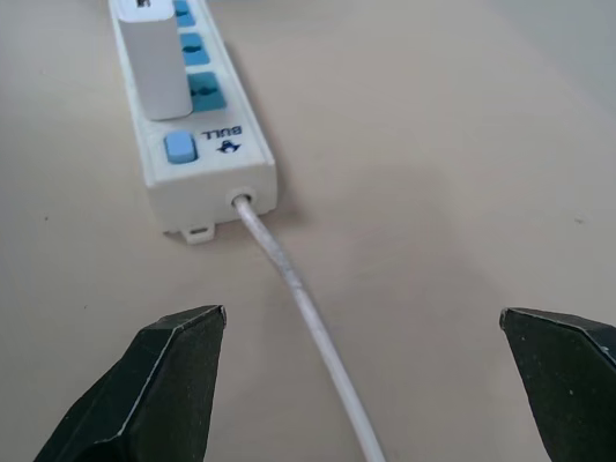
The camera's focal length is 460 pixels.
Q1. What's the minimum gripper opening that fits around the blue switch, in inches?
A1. 0.5

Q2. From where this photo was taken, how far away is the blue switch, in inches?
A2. 7.8

